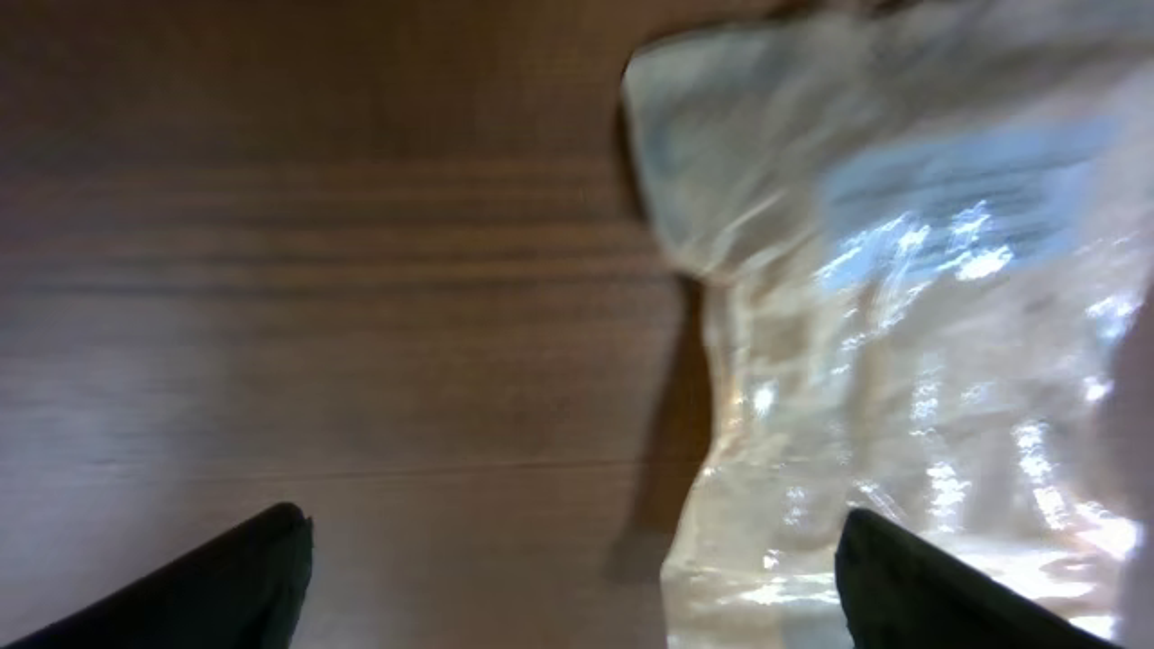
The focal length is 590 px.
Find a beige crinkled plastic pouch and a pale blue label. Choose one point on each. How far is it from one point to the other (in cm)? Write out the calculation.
Beige crinkled plastic pouch: pixel (895, 168), depth ~ 16.3 cm
Pale blue label: pixel (960, 206), depth ~ 16.7 cm
Difference in the image plane ~ 2.4 cm
Depth difference = 16.7 - 16.3 = 0.4 cm
Straight-line distance = sqrt(difference in the image plane**2 + depth difference**2) = sqrt(2.4**2 + 0.4**2) = 2.4 cm
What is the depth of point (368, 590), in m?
0.227
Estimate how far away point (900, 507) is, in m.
0.217
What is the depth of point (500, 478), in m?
0.205
